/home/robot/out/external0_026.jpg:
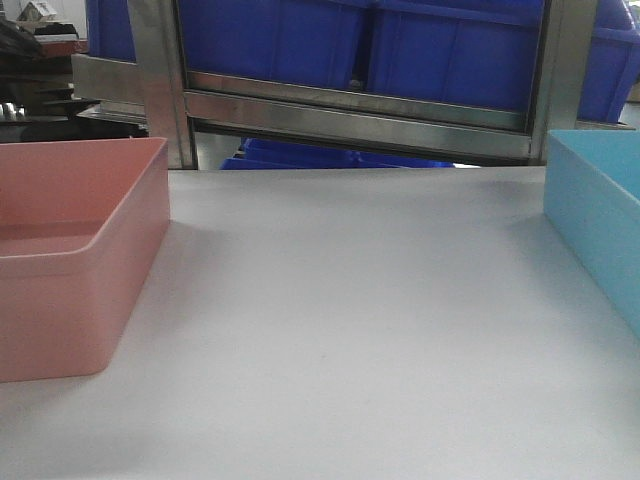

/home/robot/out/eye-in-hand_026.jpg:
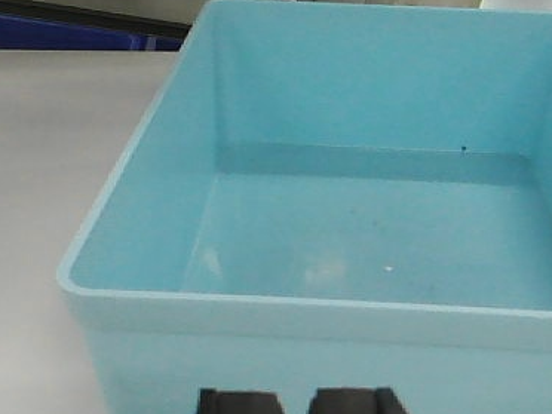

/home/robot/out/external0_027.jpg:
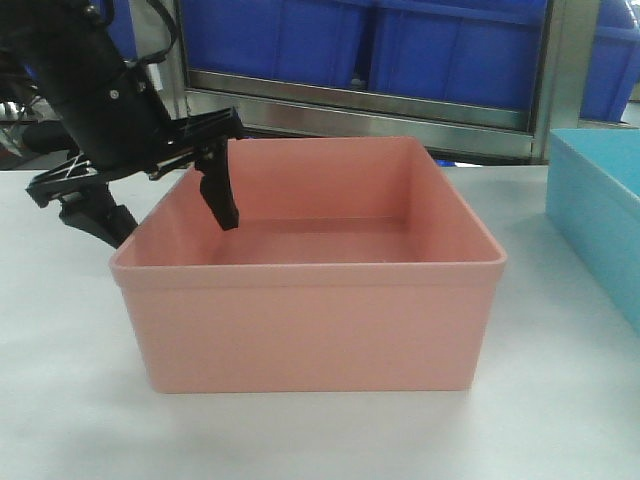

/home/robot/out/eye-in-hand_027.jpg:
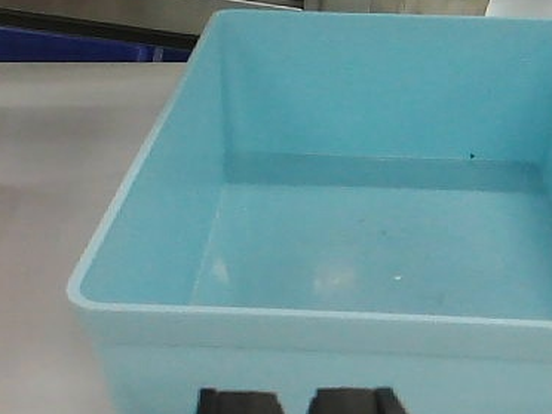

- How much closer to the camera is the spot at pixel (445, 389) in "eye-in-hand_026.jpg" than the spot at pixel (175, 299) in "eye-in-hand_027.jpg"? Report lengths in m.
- 0.118 m
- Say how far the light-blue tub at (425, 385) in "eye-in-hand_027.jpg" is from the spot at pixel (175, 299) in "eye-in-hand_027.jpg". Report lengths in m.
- approx. 0.159 m
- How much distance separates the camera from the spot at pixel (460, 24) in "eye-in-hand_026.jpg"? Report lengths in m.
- approx. 0.486 m
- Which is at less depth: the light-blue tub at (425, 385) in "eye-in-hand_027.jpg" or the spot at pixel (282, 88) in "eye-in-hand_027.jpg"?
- the light-blue tub at (425, 385) in "eye-in-hand_027.jpg"
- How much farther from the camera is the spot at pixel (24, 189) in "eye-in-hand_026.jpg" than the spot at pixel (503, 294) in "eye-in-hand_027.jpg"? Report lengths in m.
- 0.086 m
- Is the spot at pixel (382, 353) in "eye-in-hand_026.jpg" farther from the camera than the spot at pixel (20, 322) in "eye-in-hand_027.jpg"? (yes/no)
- no
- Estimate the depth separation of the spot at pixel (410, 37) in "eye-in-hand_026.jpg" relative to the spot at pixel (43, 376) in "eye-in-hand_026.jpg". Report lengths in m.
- approx. 0.145 m
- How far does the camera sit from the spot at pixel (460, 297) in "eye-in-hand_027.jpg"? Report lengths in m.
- approx. 0.405 m
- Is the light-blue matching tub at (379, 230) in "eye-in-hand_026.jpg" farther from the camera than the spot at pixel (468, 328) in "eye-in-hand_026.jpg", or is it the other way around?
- the light-blue matching tub at (379, 230) in "eye-in-hand_026.jpg"
